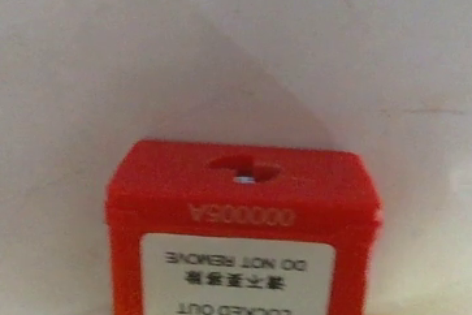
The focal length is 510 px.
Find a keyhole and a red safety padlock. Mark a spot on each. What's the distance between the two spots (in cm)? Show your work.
Keyhole: pixel (249, 173), depth ≈ 8.1 cm
Red safety padlock: pixel (242, 242), depth ≈ 6.9 cm
Offset in the image plane ≈ 0.9 cm
Depth offset = 8.1 - 6.9 = 1.2 cm
Total distance = √(offset in the image plane² + depth offset²) = √(0.9² + 1.2²) = 1.5 cm
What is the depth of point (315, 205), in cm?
6.8
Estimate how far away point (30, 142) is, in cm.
9.0
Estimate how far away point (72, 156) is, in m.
0.09
